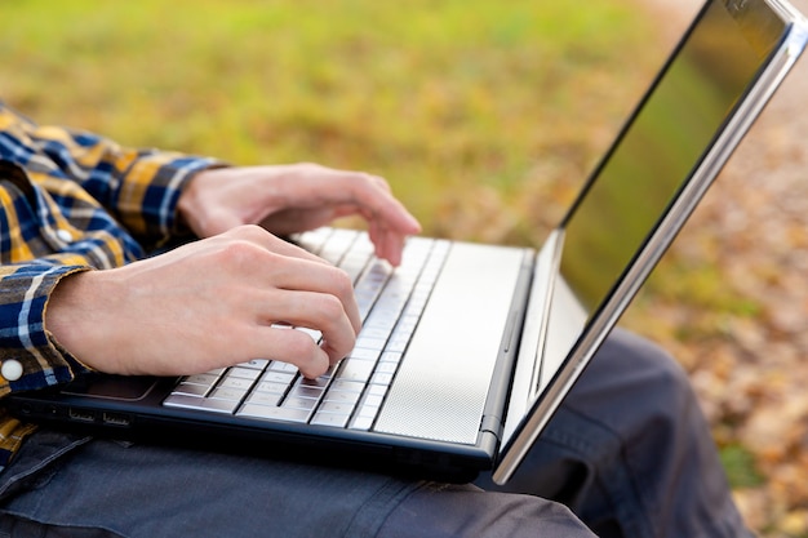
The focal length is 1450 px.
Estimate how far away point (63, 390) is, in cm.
104.5
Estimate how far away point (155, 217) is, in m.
1.345
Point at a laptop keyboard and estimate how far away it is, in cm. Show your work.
Pixel: (351, 373)
Endpoints: (235, 414), (447, 249)
Span in pixels = √((447 − 235)² + (414 − 249)²) = 269 px
Physical span ≈ 20.0 cm
Distance from the camera = focal length × physical span / span in pixels = 1450 × 20.0 / 269 = 107.8 cm
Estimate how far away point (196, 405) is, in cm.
102.3
